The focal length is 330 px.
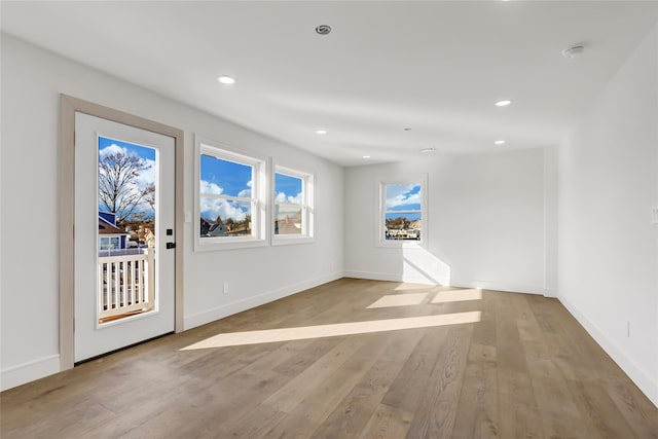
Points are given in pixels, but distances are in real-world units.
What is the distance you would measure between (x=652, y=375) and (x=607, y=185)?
1611 mm

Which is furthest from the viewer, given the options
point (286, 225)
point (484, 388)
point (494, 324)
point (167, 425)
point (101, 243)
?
point (286, 225)

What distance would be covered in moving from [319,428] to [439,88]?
288 centimetres

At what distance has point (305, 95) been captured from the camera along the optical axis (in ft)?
10.7

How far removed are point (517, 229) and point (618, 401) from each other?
3790 millimetres

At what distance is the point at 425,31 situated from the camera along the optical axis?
7.14ft

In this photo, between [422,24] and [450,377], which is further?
[450,377]

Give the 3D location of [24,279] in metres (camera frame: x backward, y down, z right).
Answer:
(-2.38, 0.43, -2.18)

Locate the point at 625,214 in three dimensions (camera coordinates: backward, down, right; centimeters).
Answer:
(-259, -4, 232)

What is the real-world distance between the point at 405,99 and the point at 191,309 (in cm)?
320

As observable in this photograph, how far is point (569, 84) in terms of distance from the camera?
298 cm

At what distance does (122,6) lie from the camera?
1966 millimetres

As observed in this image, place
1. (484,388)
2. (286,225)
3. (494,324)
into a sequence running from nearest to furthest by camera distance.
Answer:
1. (484,388)
2. (494,324)
3. (286,225)

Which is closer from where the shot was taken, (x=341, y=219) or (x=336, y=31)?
(x=336, y=31)

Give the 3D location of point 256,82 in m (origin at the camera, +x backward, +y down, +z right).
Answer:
(-3.00, -1.24, -0.66)

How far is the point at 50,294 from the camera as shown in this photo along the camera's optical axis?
8.27 ft

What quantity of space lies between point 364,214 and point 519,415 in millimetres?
5165

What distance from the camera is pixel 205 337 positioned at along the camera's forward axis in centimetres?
338

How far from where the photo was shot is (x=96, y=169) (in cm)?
280

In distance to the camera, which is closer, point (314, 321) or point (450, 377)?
point (450, 377)

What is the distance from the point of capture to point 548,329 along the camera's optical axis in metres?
3.67

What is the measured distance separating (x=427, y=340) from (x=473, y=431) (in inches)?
58.0

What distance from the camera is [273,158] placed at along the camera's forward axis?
4.97m
